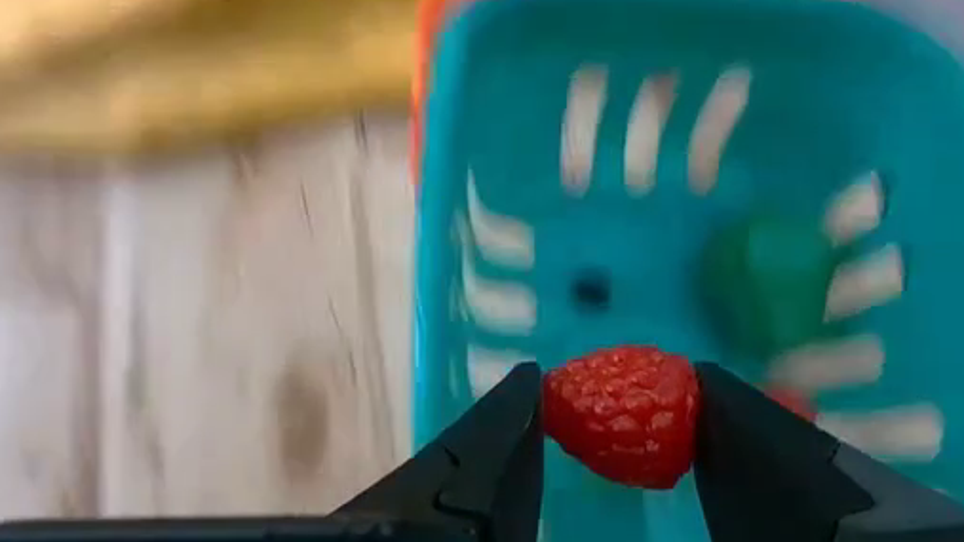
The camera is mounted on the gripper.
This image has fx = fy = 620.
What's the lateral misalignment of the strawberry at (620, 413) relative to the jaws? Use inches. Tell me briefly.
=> About 0.1 inches to the left, I think.
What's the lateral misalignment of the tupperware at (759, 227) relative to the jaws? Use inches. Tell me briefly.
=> About 2.3 inches to the right, I think.
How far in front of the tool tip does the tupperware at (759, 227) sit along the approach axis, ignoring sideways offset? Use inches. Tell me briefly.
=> 4.7 inches ahead.
